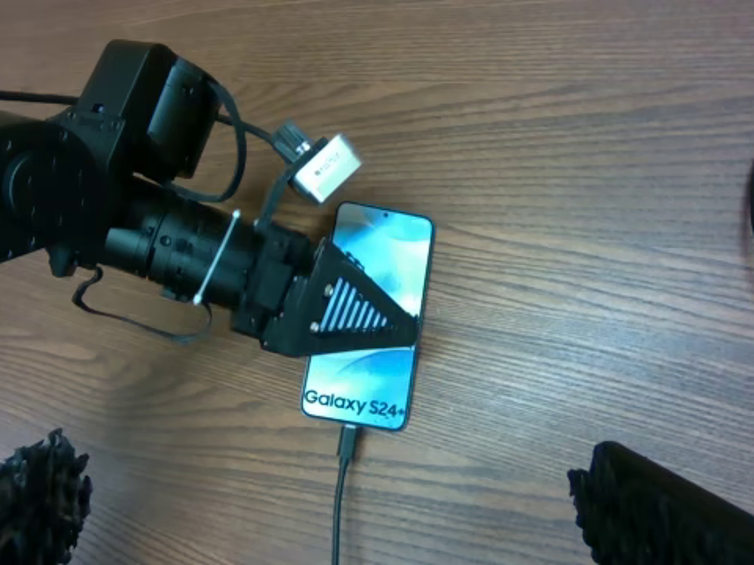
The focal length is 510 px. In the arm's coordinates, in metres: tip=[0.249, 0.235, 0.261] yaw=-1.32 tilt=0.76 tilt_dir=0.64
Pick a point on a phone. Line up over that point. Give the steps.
Phone: pixel (358, 382)
Going straight down, the gripper lands at: (482, 430)
Error right in the image ≈ -0.080 m
Error up in the image ≈ 0.032 m
Image right, in the arm's axes = (cos(yaw), sin(yaw)) = (cos(-1.32), sin(-1.32)) = (0.248, -0.969)
Image up, in the arm's axes = (-sin(yaw), cos(yaw)) = (0.969, 0.248)
Move = error right * image right + error up * image up = -0.080 * (0.248, -0.969) + 0.032 * (0.969, 0.248) = (0.011, 0.085) m
Target = tip + move = (0.249, 0.235) + (0.011, 0.085) = (0.260, 0.320) m
Length of the move = sqrt(0.011^2 + 0.085^2) = 0.086 m
Lined up before the move (within 0.02 m)? 0.086 >= 0.02, so no
